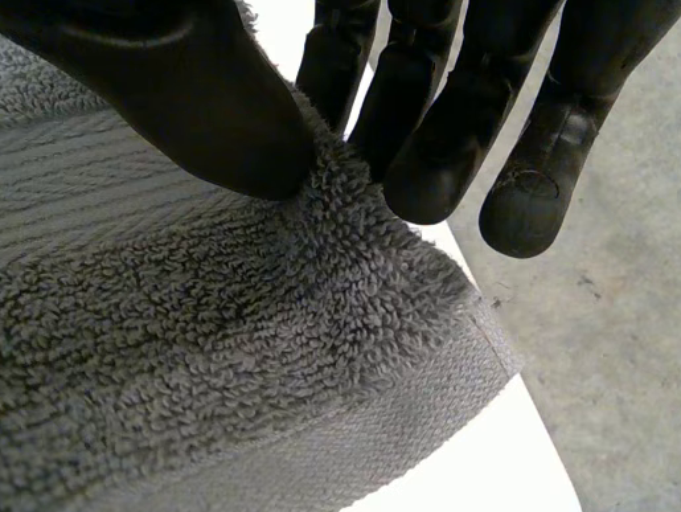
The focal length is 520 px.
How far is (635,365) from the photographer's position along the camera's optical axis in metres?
0.519

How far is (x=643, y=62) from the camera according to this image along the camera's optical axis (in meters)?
0.487

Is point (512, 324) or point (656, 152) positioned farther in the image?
point (512, 324)

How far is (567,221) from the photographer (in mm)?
534

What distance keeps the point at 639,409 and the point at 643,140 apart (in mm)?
271

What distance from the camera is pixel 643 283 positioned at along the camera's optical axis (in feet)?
1.666

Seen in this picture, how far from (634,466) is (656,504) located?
0.043m

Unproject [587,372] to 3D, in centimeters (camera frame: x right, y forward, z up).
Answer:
(26.2, 54.2, -12.3)

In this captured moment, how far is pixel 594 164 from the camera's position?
516 mm

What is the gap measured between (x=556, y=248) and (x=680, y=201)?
12.1 centimetres

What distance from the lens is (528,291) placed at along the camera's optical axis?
561 mm

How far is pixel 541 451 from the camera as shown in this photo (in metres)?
0.520

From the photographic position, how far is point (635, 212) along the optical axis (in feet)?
1.655

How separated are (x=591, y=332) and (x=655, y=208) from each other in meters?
0.140

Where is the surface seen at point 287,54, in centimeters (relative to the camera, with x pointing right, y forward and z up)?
(-4.6, 45.6, 17.6)

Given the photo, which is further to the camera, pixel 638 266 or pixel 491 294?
pixel 491 294

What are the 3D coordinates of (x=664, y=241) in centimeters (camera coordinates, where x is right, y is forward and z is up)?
(31.5, 49.5, 1.4)

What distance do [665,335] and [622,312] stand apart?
4.4cm

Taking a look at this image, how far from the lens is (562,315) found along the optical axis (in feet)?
1.794

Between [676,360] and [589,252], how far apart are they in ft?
0.440
